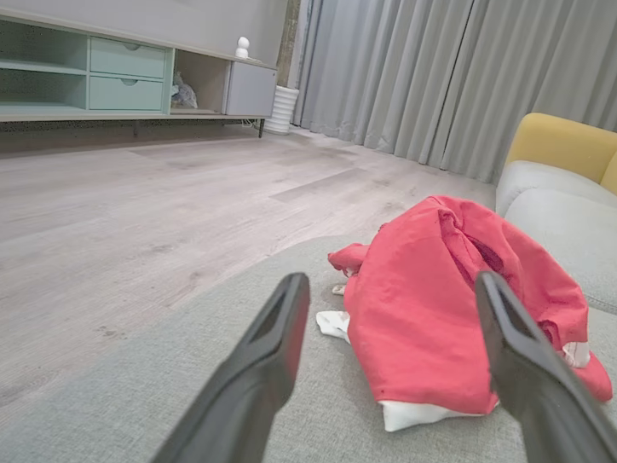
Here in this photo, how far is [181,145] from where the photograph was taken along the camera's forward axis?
2478mm

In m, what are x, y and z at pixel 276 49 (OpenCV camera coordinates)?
(-0.242, -1.480, 3.578)

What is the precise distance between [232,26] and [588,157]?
2555mm

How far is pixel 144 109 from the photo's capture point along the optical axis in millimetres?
2169

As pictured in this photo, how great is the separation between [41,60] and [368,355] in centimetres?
210.0

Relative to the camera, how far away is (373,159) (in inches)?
130.83

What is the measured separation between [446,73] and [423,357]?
3.759 metres

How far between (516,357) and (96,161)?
2.099m

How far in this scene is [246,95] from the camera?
283.2 cm

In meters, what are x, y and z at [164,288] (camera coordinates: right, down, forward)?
(-0.342, 0.140, 1.084)

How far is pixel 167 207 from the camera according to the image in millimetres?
1586

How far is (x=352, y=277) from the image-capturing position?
0.340 metres

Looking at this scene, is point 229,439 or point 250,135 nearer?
point 229,439

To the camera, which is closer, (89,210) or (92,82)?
(89,210)

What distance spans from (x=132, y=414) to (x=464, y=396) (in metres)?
0.192

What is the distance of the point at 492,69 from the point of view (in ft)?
11.060

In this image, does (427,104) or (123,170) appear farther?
(427,104)

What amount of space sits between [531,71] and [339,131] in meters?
1.776

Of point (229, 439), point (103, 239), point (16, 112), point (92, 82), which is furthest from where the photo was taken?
point (92, 82)

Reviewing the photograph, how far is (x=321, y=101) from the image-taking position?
402.9 cm

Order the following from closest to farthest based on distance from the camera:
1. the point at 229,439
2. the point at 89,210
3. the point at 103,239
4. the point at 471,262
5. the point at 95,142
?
the point at 229,439 < the point at 471,262 < the point at 103,239 < the point at 89,210 < the point at 95,142

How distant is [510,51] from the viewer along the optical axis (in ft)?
10.766

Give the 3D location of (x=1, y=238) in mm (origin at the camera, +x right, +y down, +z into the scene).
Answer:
(-764, 20, 1188)
